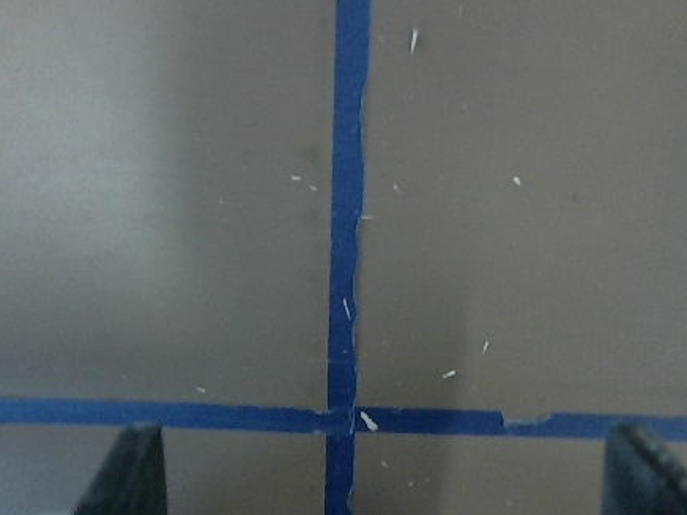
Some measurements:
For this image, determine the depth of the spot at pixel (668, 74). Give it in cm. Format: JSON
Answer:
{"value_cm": 21.2}
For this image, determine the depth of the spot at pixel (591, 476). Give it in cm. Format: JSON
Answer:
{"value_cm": 25.8}
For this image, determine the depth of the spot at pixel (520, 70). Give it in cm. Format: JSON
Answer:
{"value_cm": 21.3}
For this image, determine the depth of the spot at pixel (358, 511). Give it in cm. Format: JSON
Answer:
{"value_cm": 26.4}
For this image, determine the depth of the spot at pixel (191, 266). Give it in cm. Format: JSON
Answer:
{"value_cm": 23.5}
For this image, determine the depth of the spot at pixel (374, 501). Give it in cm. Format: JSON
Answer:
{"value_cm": 26.3}
